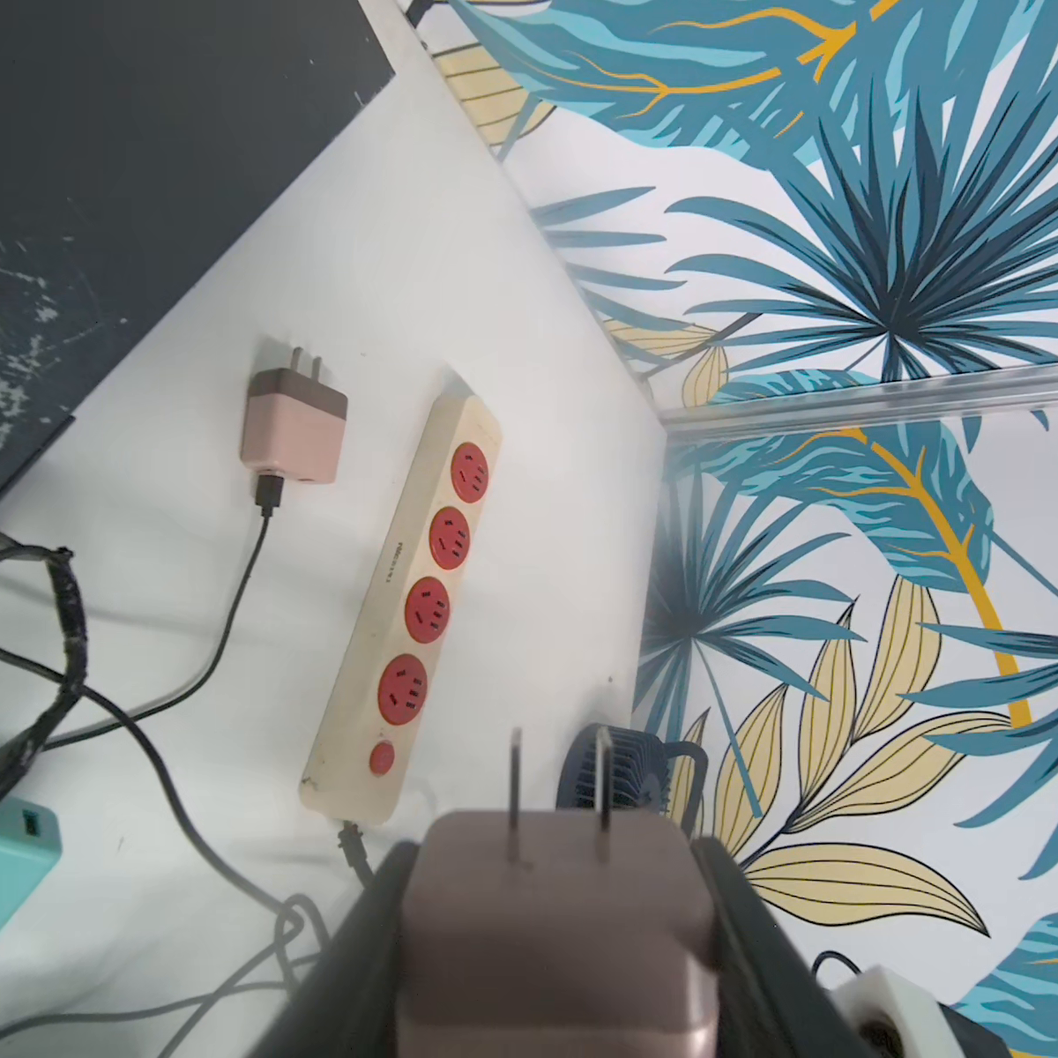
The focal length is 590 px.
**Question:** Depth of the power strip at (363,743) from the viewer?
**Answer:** 31.5 centimetres

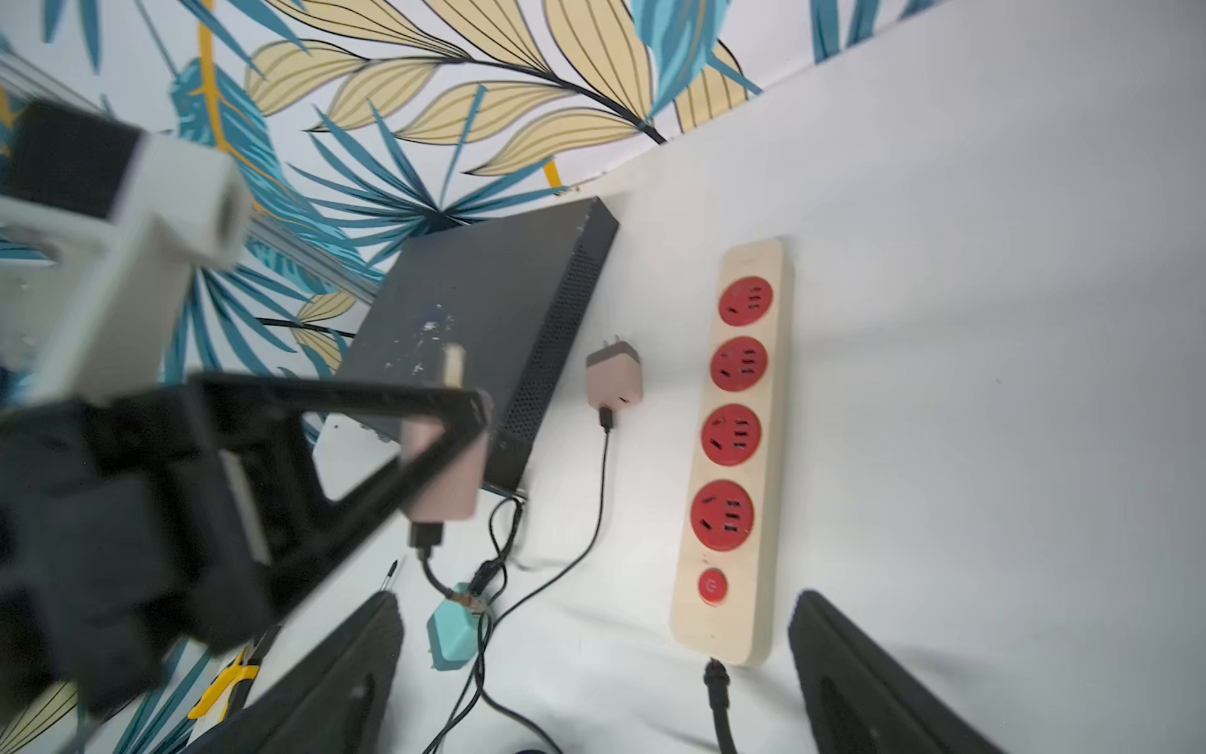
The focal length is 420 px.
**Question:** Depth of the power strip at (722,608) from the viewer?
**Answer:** 22.2 centimetres

